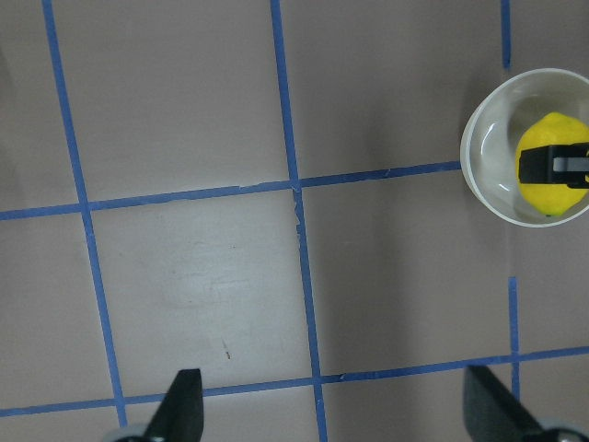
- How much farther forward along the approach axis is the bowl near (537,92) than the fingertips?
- 31.4 centimeters in the pointing direction.
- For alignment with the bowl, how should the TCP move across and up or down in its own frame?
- About 24.0 centimeters right and 16.2 centimeters up.
